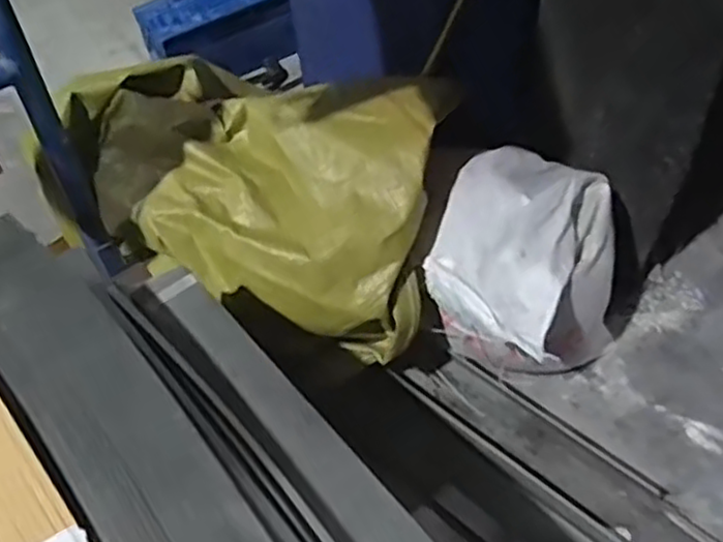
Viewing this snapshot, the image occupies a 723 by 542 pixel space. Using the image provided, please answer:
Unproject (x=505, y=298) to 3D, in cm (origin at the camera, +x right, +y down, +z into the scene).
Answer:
(18.6, 3.6, 95.9)

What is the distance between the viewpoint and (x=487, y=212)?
1.027 metres

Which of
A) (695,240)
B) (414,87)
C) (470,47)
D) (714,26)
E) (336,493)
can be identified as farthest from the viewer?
(695,240)

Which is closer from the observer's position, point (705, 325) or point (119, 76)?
point (119, 76)

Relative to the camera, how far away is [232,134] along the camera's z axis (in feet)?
3.493

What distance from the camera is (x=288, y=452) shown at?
2.352 ft

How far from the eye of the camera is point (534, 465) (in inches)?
42.47

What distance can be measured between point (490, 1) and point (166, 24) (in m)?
0.758

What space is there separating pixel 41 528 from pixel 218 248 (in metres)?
0.436

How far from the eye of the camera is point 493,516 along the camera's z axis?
1.049 m

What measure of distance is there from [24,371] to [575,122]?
0.846 meters

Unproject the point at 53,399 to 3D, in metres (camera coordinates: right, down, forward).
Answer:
(-0.274, 0.115, 0.658)

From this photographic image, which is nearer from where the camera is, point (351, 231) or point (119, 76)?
point (351, 231)

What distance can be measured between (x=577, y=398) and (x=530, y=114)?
0.455 meters

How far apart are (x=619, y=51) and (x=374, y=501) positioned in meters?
0.704

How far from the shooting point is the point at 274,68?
1.687 metres

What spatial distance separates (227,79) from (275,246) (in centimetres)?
44.3

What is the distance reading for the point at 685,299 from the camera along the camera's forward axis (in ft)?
4.124

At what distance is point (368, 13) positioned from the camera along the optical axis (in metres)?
1.140

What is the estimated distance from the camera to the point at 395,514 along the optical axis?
680 mm

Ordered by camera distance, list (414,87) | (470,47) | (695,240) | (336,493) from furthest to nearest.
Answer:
(695,240)
(470,47)
(414,87)
(336,493)

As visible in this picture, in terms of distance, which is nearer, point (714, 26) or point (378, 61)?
point (714, 26)

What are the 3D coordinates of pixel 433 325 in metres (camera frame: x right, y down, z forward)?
(0.106, 0.080, 1.083)
